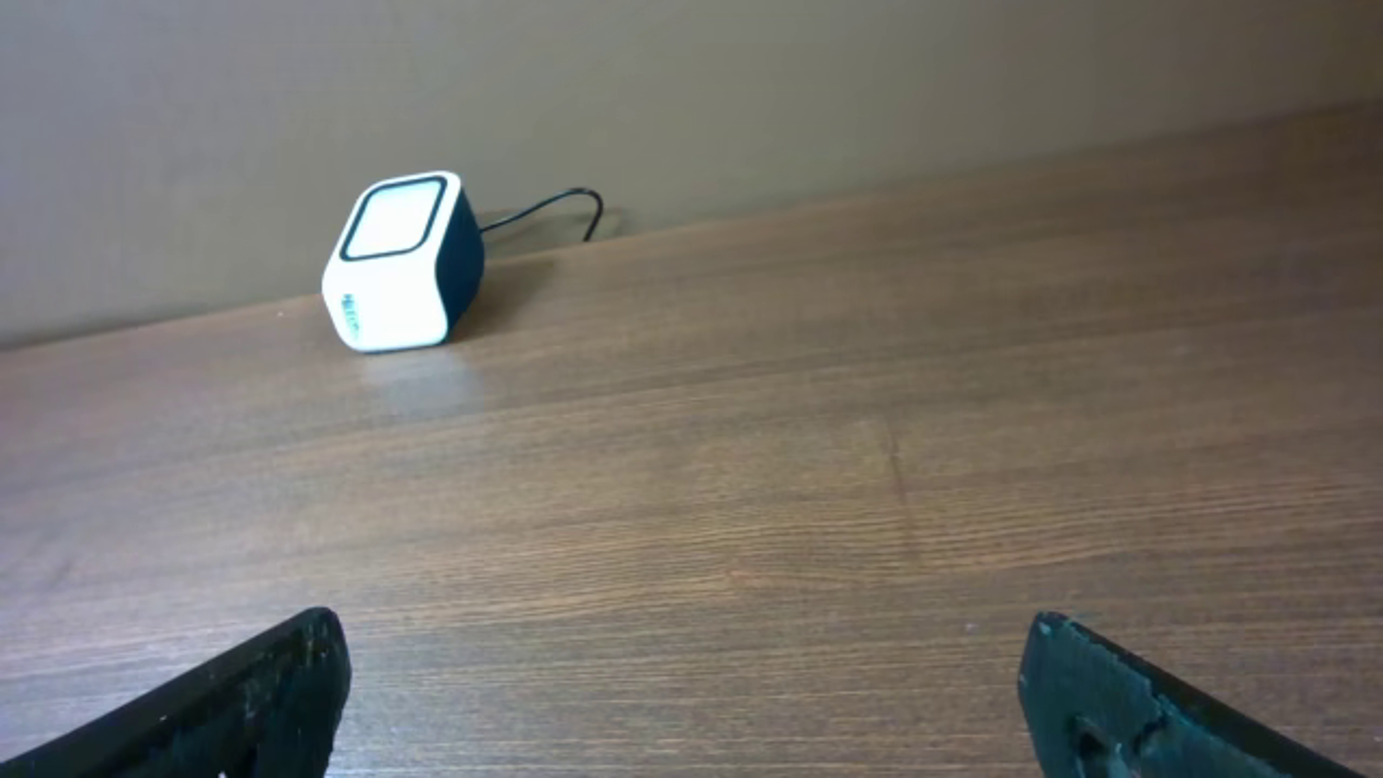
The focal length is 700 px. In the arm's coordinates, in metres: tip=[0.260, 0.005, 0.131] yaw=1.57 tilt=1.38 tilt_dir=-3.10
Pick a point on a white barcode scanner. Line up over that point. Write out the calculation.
White barcode scanner: at (405, 266)
Going straight down, the gripper lands: below the picture
Error right in the picture ≈ -0.213 m
Error up in the picture ≈ 0.375 m
Picture right, in the arm's axes = (cos(yaw), sin(yaw)) = (cos(1.57), sin(1.57)) = (0.001, 1.000)
Picture up, in the arm's axes = (-sin(yaw), cos(yaw)) = (-1.000, 0.001)
Move = error right × picture right + error up × picture up = -0.213 × (0.001, 1.000) + 0.375 × (-1.000, 0.001) = (-0.375, -0.213) m
Goal = tip + move = (0.260, 0.005) + (-0.375, -0.213) = (-0.115, -0.208) m
Distance to move = √((-0.375)² + (-0.213)²) = 0.431 m
Lined up already (within 0.02 m)? 0.431 ≥ 0.02, so no
